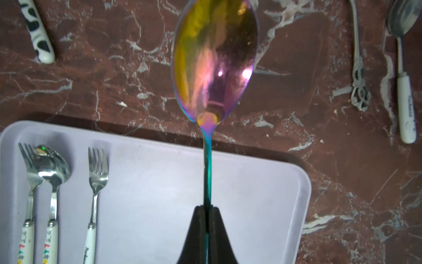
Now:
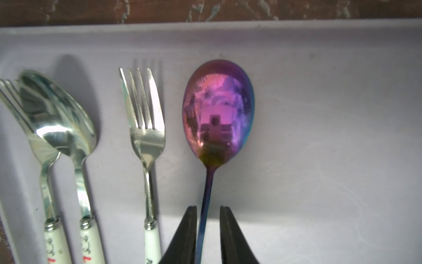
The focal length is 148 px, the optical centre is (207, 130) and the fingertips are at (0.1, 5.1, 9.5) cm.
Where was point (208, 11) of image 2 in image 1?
[136, 125]
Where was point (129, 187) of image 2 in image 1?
[83, 203]
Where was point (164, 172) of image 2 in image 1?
[105, 197]
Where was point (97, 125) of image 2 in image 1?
[71, 169]
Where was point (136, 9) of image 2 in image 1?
[103, 118]
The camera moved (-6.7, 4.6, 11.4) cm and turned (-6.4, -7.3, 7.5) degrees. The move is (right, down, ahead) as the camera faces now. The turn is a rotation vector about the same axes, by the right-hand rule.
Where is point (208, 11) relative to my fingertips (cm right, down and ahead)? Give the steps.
In image 1: (136, 125)
Lens distortion: small
Corrected for the turn = (136, 125) rotated by (6.4, 7.3, -7.5) degrees = (156, 117)
Disparity in y = 117 - 11 = 106 px
Pixels from centre = 117 - 130 = -13 px
Depth = (focal length * move down - pixels from centre * move ahead) / disparity = (148 * 4.6 - (-13) * 11.4) / 106 = (680.8 - (-148.2)) / 106 = 829 / 106 = 7.8 cm
Right of the camera ≈ 0.0 cm
Down from the camera ≈ -5.8 cm
Offset = (right, down, depth) - fingertips = (0.0, -5.8, 7.8) - (0.1, 5.1, 9.5) = (-0.1, -10.9, -1.7) cm
If I closed now, would that point be between the fingertips? no
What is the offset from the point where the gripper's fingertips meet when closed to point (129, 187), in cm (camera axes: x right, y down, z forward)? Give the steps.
In image 1: (83, 203)
Lens distortion: small
Corrected for the turn = (83, 203) rotated by (6.4, 7.3, -7.5) degrees = (125, 191)
Disparity in x = 125 - 129 = -4 px, too small to triangulate
Depth ≈ 10.8 cm
Right of the camera ≈ -5.7 cm
Down from the camera ≈ 3.9 cm
Offset = (right, down, depth) - fingertips = (-5.7, 3.9, 10.8) - (0.1, 5.1, 9.5) = (-5.8, -1.2, 1.3) cm
If I closed now, would that point be between the fingertips? no
